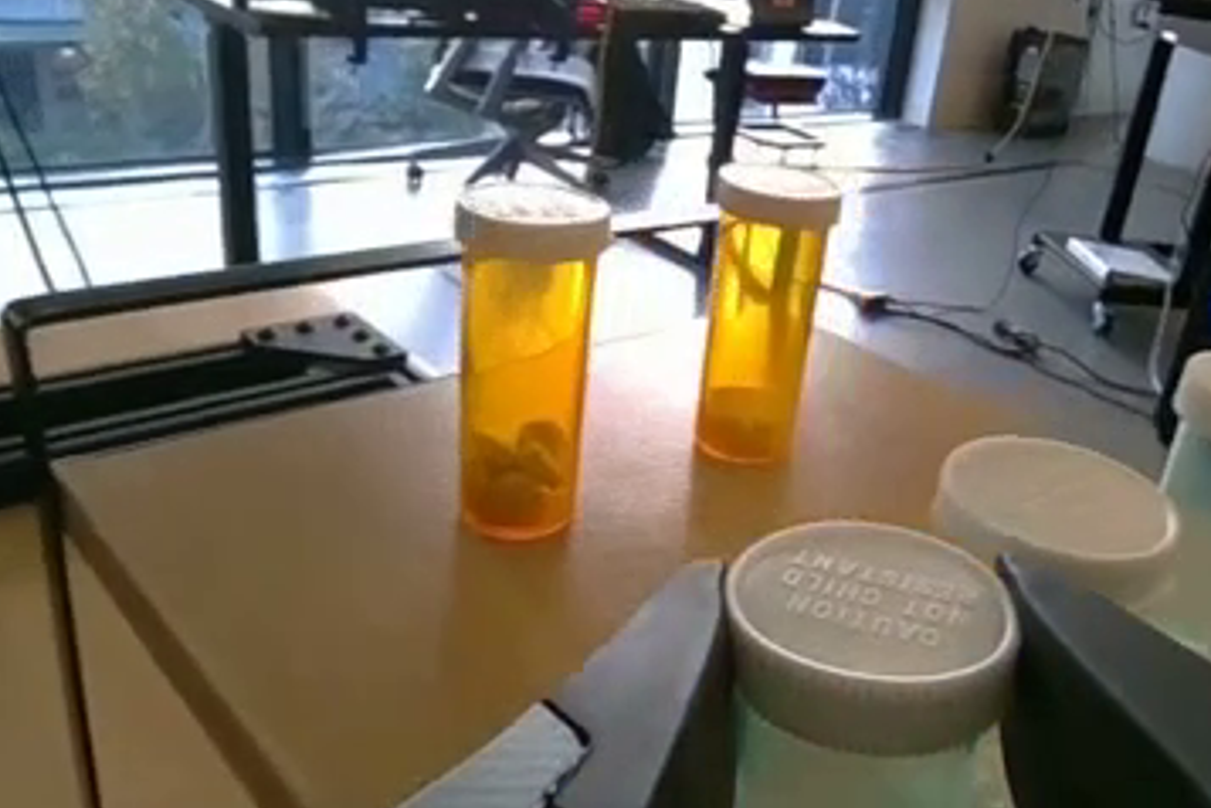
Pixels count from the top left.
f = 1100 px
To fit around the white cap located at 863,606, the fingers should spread 24 millimetres.
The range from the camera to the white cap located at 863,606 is 95 millimetres.
